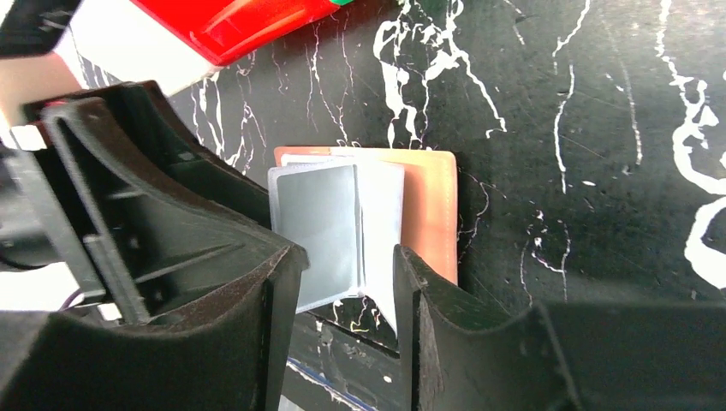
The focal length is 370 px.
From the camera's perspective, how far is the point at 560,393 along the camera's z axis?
33 millimetres

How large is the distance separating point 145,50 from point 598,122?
32.2 cm

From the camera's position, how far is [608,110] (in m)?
0.148

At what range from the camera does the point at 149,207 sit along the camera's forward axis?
0.531 ft

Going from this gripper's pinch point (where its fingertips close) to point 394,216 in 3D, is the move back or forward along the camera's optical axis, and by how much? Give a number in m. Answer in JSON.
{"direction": "forward", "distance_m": 0.043}

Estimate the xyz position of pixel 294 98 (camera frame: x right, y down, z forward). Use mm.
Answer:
(-50, -79, 266)

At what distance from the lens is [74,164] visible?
0.139m

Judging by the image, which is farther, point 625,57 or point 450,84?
point 450,84

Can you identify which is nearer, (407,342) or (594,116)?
(407,342)

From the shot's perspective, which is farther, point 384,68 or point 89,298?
point 384,68

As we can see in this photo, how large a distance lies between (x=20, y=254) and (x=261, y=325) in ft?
0.498

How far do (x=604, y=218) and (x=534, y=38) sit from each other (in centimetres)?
8.3

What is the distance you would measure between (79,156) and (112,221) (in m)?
0.029

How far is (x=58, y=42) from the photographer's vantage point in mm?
168

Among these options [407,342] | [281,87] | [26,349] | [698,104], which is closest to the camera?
[26,349]

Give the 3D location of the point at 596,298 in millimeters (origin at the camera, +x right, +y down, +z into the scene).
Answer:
(107, 41, 169)

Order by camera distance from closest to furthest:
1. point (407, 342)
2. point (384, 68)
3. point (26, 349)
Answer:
point (26, 349) < point (407, 342) < point (384, 68)

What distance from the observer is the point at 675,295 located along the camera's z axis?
149 mm

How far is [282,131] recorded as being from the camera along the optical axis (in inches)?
11.17

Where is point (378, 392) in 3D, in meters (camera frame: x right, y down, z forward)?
(0.012, 0.146, 0.295)

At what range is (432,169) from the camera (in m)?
0.197

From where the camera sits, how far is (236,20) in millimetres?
216

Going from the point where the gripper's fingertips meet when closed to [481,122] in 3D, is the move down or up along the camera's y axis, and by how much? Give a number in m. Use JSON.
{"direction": "up", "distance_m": 0.061}

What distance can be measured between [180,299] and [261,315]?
0.109 m

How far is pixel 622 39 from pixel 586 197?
0.063m

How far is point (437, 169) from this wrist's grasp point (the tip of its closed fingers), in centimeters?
7.6

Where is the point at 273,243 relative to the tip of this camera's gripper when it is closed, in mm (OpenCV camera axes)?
(-35, -1, 28)
